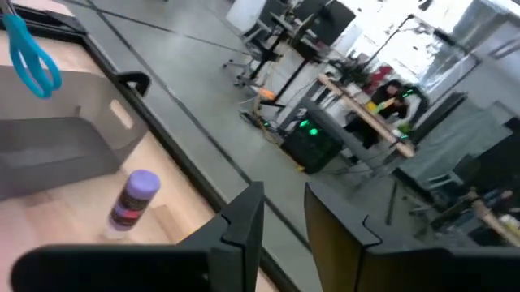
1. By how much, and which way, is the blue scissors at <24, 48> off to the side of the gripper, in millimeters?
left: 222
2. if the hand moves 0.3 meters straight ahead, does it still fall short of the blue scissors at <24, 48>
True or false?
False.
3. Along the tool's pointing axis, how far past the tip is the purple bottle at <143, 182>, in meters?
0.154
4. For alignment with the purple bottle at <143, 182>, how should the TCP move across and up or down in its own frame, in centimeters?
left: 13.6, down: 7.9
